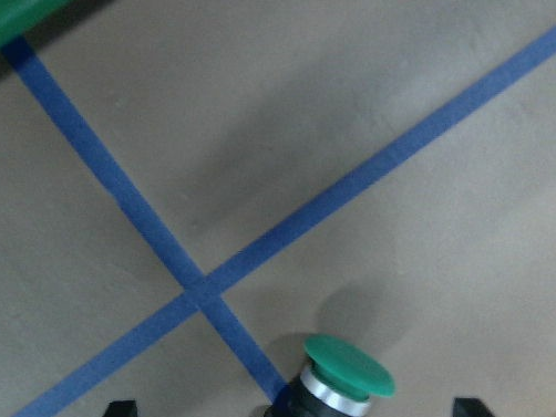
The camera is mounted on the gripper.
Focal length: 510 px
The camera sees the surface at (485, 368) at a depth of 23 centimetres.
From where the picture was taken, the surface at (490, 369) is about 23 centimetres away.
In this image, the depth of the surface at (93, 395) is roughly 20 centimetres.
Along the camera's viewing axis, the surface at (472, 393) is 23 centimetres out.
